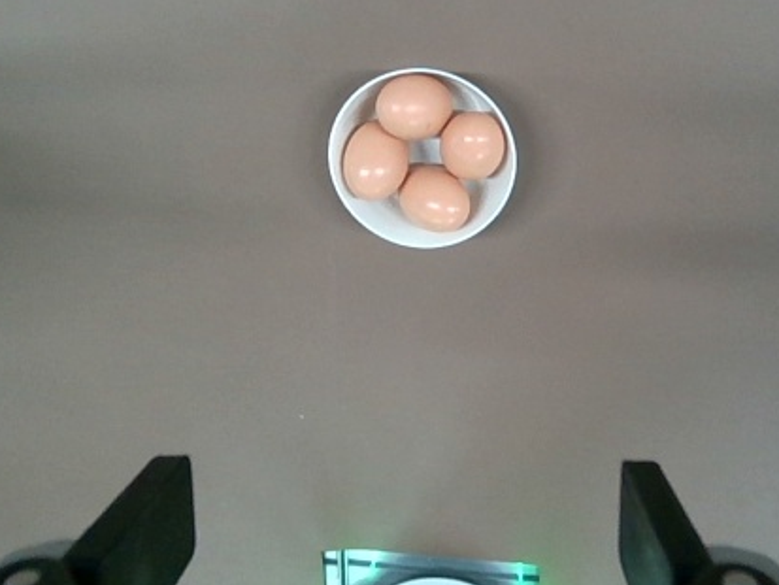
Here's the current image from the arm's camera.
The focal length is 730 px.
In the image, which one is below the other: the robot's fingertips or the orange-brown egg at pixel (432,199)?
the robot's fingertips
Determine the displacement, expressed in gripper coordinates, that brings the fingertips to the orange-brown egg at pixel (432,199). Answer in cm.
left 0.4 centimetres, up 3.2 centimetres, forward 30.5 centimetres
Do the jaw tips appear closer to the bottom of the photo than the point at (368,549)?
no
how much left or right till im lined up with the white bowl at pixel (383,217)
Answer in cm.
left 3.7 centimetres
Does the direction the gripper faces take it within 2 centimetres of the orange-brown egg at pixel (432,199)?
no
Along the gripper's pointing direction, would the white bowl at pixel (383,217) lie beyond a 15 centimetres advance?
yes
